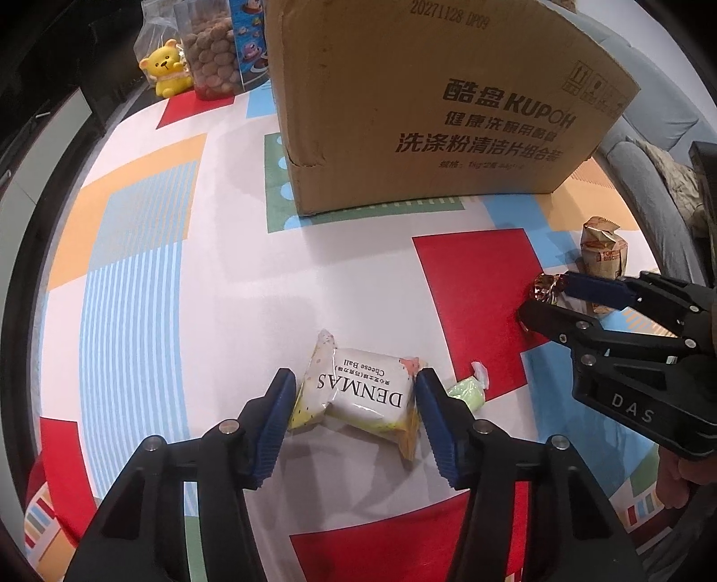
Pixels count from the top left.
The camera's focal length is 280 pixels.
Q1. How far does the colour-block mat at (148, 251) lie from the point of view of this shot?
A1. The depth is 14.9 centimetres.

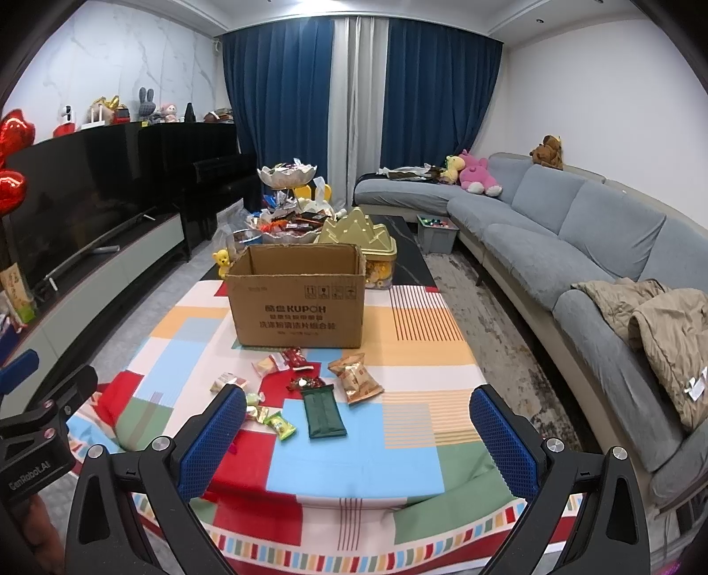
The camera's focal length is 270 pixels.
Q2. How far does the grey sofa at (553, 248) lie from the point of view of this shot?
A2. The depth is 106.0 centimetres.

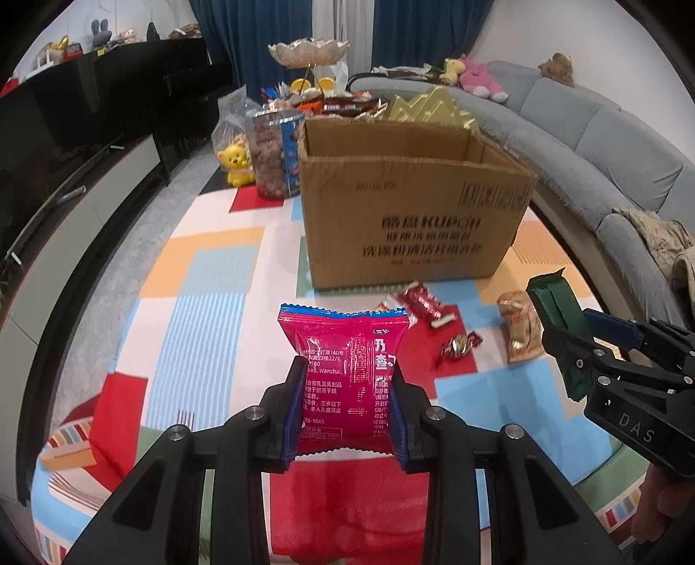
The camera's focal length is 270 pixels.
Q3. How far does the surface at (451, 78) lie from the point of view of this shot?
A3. The depth is 166.3 centimetres.

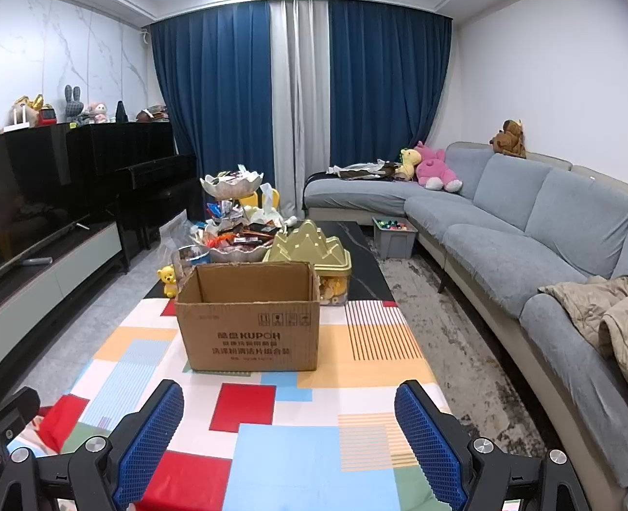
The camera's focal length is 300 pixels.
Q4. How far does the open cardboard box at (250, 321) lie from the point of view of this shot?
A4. The depth is 45.3 centimetres.

